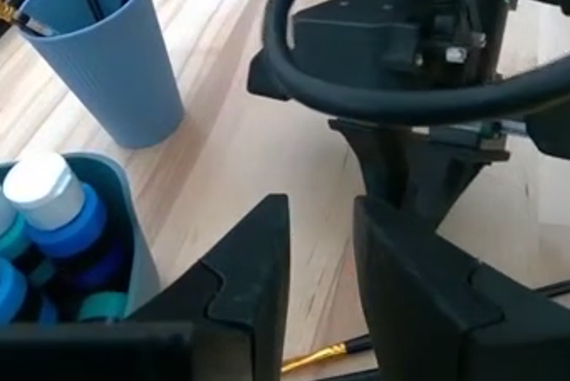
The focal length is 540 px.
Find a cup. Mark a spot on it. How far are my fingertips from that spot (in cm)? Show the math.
Where the fingertips would meet: at (324, 223), depth ~ 11.0 cm
Cup: at (108, 56), depth ~ 31.3 cm
Ahead = object depth - fingertip depth = 31.3 - 11.0 = 20.3 cm
Right of the fingertips ~ -10.6 cm
Down from the fingertips ~ -6.1 cm
Total distance = sqrt(ahead**2 + right**2 + down**2) = sqrt(20.3**2 + (-10.6)**2 + (-6.1)**2) = 23.7 cm
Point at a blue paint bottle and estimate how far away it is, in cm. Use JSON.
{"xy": [59, 202], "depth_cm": 22.2}
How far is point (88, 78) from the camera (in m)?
0.321
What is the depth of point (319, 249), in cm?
29.1
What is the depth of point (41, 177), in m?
0.224
